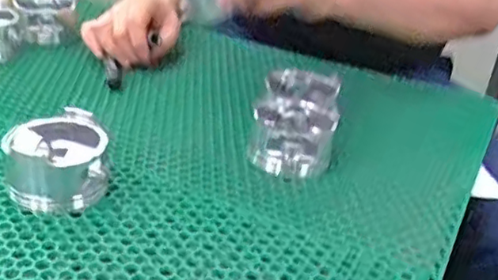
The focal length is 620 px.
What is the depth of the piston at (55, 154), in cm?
48.9
